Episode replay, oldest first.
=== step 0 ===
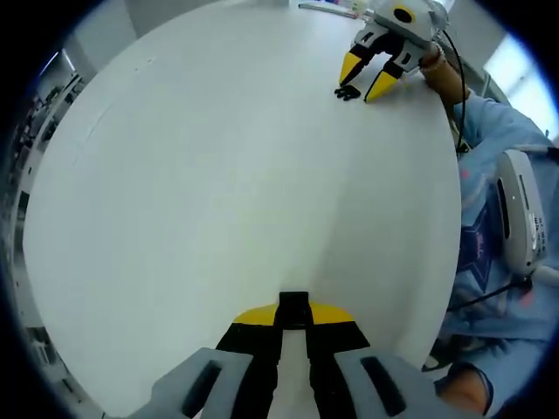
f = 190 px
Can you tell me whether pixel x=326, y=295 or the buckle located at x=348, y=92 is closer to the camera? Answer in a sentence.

I'd say pixel x=326, y=295.

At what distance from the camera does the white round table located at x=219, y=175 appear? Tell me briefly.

14.4 cm from the camera.

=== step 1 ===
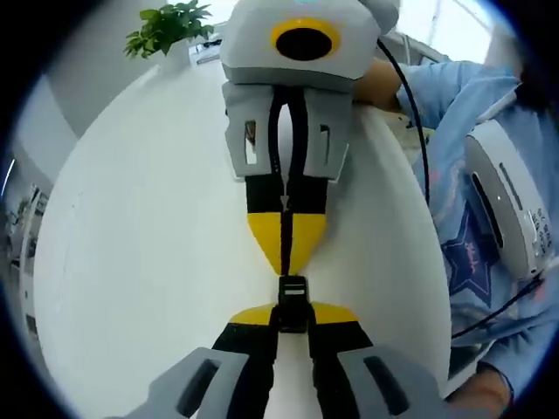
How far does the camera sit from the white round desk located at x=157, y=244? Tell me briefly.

15.1 cm from the camera.

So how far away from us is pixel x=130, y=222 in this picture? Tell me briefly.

Maybe 16.3 cm.

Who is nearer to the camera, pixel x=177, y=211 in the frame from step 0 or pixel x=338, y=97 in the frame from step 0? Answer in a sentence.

That's pixel x=177, y=211 in the frame from step 0.

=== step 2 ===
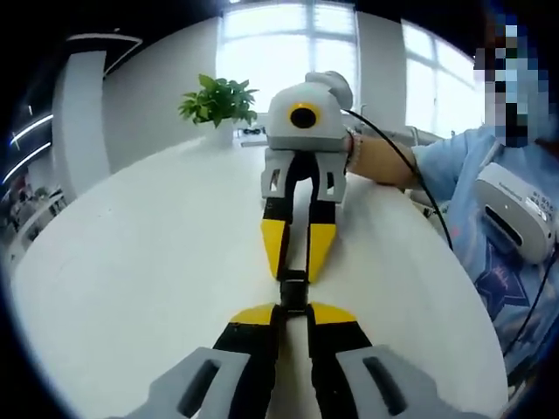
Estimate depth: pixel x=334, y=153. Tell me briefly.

Estimated at 17.2 cm.

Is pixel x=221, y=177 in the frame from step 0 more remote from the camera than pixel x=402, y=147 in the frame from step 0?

Nope

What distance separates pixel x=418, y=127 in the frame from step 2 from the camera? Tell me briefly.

About 181.1 cm from the camera.

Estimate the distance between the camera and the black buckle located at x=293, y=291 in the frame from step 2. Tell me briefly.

12.7 cm from the camera.

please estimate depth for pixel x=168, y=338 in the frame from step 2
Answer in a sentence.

Its depth is about 9.1 cm.

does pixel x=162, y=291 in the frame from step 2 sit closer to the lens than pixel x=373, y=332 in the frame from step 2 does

Nope

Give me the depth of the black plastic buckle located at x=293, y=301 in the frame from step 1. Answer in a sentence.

Its depth is about 11.7 cm.

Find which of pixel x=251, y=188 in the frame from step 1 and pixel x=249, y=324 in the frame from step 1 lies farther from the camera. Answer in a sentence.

Pixel x=251, y=188 in the frame from step 1 is further away.

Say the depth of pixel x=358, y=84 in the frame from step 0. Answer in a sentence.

It's about 18.9 cm away.

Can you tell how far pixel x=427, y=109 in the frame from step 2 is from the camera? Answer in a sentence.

I'd say 163.9 cm.

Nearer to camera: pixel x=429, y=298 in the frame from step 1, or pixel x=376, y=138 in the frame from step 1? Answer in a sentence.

Pixel x=429, y=298 in the frame from step 1 is in front.

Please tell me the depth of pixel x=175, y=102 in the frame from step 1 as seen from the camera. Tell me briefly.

Estimated at 28.1 cm.

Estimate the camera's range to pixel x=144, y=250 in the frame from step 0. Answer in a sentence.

Its depth is about 12.4 cm.

